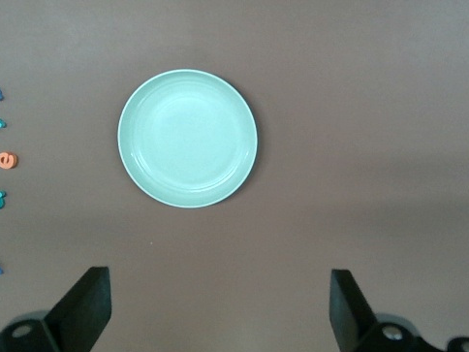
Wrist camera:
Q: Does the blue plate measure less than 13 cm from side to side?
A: no
